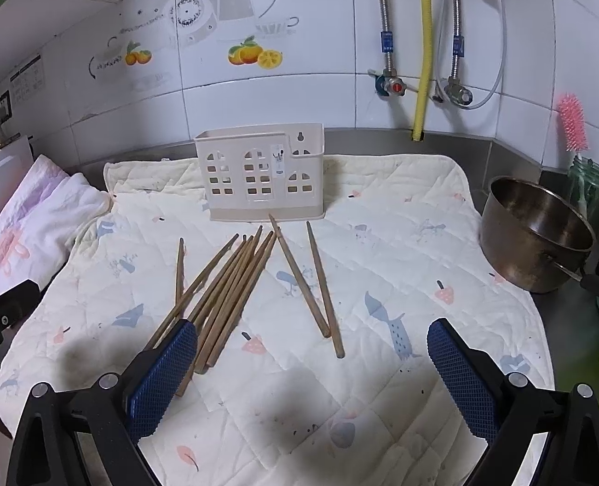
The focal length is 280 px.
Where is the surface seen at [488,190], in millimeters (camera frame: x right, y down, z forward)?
(417, -116, 519)

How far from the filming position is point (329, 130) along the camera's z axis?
0.498m

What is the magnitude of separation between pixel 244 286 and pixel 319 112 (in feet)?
1.169

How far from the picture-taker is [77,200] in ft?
1.463

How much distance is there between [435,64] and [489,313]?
441 mm

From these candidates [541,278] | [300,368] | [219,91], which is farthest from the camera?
[219,91]

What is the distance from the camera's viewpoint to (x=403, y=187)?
1.668ft

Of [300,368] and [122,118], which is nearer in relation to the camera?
[300,368]

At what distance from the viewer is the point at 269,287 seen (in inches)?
12.94

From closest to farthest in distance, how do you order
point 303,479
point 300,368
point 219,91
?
point 303,479 → point 300,368 → point 219,91

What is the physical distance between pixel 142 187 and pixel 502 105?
79.1cm

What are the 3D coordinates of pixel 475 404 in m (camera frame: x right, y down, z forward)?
(0.051, 0.048, 0.061)

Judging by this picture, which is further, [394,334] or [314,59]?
[314,59]

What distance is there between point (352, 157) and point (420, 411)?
0.440 m

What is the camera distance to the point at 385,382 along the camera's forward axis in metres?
0.216

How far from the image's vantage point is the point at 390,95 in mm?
468

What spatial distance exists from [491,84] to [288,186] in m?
0.485

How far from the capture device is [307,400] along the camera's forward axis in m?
0.209

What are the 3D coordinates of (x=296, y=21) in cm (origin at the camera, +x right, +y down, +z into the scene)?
(-1.0, -39.5, 39.1)

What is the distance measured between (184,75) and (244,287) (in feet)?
1.395

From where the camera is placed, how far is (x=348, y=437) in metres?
0.177

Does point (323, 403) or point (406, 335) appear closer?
point (323, 403)

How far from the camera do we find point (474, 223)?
0.413 m
